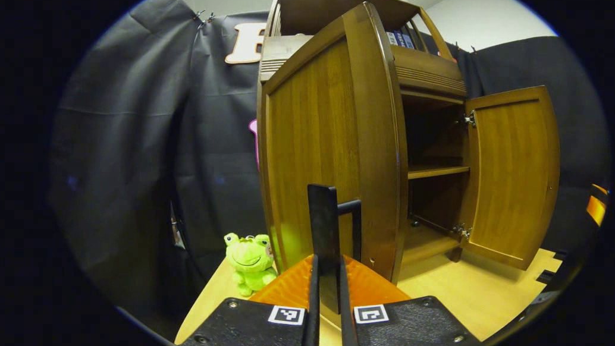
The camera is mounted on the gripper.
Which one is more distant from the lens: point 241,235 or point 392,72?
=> The more distant is point 241,235.
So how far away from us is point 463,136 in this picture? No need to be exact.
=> 39cm, roughly.
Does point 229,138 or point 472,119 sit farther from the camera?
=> It would be point 229,138.
